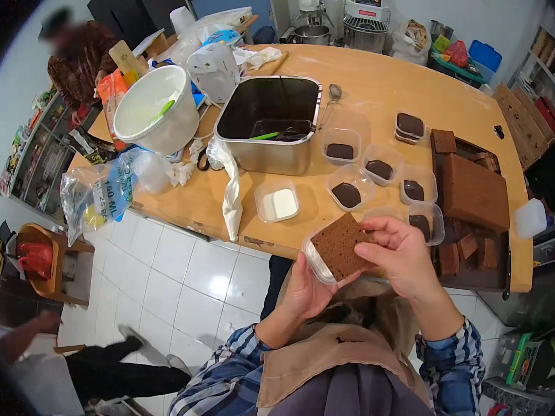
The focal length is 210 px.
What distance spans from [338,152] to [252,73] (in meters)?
0.382

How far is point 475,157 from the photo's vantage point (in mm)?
311

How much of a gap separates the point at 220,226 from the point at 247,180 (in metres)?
0.110

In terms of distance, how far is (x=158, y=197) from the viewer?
485 mm

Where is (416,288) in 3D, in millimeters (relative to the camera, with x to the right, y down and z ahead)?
(150, 89, 185)

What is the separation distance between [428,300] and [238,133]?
1.585 feet

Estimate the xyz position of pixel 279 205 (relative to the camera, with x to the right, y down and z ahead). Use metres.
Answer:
(0.005, -0.005, 0.412)

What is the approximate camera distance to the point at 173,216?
45.5cm

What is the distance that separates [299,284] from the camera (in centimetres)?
27.4

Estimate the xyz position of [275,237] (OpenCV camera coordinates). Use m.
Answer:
(-0.005, 0.056, 0.400)

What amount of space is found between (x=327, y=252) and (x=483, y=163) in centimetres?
42.2

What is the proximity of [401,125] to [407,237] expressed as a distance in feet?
1.020

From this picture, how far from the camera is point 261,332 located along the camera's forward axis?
31.7 cm

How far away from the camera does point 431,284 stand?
18.2cm

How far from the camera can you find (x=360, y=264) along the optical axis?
0.749ft

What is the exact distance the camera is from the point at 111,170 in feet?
0.992

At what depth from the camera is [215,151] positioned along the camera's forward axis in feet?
1.343

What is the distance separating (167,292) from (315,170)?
3.885ft
